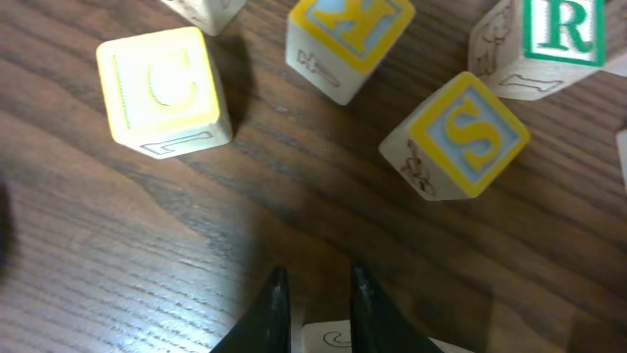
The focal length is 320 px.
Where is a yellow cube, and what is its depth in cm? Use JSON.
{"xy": [454, 145], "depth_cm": 9.6}
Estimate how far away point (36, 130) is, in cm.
11.3
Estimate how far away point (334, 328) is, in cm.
11.4
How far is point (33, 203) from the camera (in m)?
0.110
